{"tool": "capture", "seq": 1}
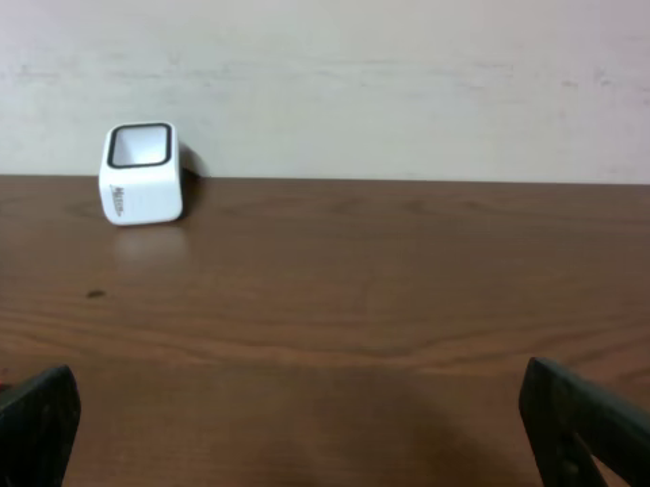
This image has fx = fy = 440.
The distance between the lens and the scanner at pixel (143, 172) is 48.5 cm.
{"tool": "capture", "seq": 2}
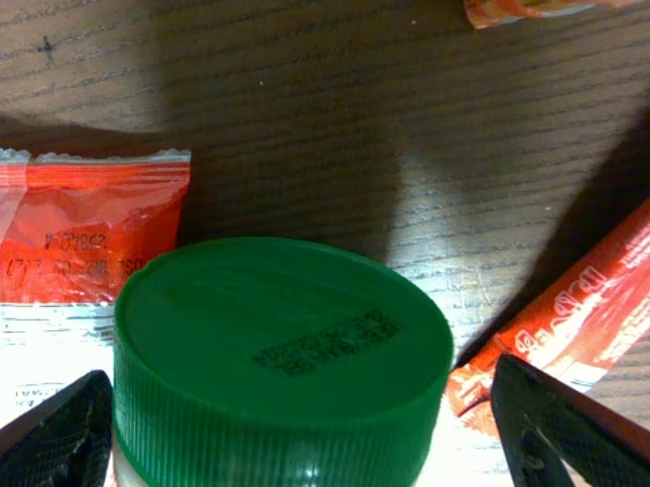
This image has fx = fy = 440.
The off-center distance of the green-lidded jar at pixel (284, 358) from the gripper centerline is 0.1 cm left.
